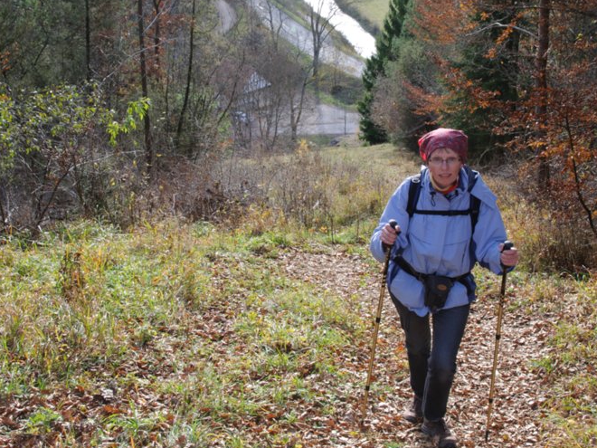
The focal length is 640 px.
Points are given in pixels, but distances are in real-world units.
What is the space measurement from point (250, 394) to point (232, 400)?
0.78 feet

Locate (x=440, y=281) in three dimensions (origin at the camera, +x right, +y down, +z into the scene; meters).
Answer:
(0.91, 0.36, 4.14)

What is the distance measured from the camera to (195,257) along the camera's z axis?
26.0ft

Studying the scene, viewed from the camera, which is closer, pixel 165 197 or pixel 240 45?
pixel 165 197

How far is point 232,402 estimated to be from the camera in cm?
484

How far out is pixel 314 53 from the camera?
50854mm

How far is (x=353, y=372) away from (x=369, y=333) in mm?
932

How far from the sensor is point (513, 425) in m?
5.07

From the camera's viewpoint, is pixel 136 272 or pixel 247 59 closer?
pixel 136 272

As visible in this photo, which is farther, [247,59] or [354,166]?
[247,59]

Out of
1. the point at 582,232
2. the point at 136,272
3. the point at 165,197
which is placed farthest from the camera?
the point at 165,197

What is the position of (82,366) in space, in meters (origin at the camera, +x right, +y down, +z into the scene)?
(-1.69, 1.10, 5.10)

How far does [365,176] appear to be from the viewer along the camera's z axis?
16265 millimetres

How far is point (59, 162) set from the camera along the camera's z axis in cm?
955

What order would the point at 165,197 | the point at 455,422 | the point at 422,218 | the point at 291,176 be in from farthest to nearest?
the point at 291,176
the point at 165,197
the point at 455,422
the point at 422,218

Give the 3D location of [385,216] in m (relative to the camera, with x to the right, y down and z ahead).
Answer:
(0.59, -0.05, 4.37)

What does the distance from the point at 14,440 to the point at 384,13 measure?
184 feet

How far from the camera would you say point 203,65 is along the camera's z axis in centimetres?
2192

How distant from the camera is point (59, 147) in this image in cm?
965

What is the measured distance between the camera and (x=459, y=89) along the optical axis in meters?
15.3

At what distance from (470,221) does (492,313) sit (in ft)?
11.7

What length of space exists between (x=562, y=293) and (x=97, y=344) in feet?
16.8

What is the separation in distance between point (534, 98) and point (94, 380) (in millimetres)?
7570
